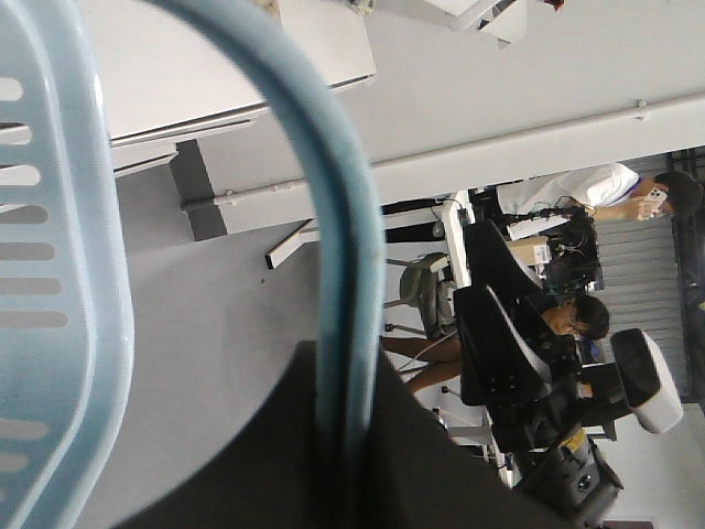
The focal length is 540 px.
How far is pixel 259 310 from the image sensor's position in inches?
77.54

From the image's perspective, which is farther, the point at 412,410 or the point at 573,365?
the point at 573,365

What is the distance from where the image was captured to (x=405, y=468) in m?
0.068

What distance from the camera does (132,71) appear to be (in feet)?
1.554

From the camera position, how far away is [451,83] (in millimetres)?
1296

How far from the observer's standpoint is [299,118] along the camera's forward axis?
0.080 metres

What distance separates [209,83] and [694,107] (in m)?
1.082

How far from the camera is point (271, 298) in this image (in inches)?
81.45

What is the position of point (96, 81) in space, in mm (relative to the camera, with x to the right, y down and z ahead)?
(-102, -67, 228)

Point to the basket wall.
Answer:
(65, 276)

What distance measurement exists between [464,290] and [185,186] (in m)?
1.393

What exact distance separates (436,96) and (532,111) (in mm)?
225

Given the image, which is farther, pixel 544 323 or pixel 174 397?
pixel 174 397

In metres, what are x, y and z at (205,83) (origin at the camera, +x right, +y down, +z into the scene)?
(-0.143, -0.169, 0.576)

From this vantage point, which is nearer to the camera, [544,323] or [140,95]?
[544,323]

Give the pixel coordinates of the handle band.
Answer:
(340, 276)

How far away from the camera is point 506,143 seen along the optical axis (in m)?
1.305

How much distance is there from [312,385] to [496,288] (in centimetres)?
33.6

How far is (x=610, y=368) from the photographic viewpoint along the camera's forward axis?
13.97 inches
